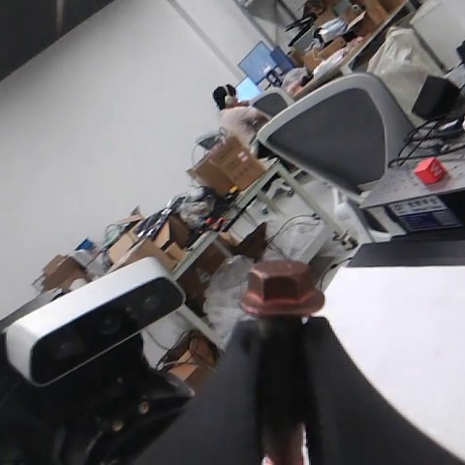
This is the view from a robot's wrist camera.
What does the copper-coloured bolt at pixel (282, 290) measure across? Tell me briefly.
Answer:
1.5 cm
